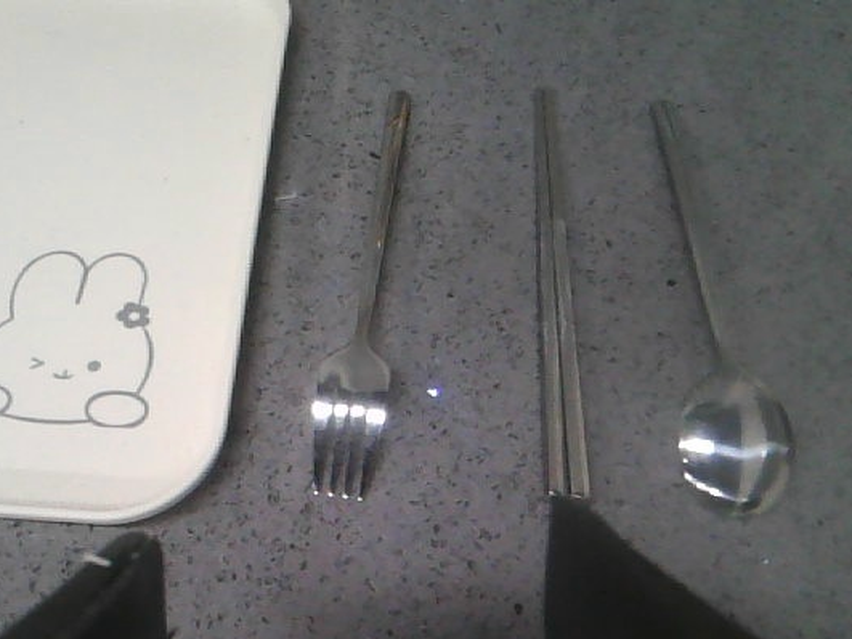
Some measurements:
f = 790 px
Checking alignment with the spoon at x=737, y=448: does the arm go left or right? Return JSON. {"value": "right"}
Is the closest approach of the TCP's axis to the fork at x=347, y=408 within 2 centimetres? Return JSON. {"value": false}
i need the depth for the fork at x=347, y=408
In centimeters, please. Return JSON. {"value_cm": 26.7}
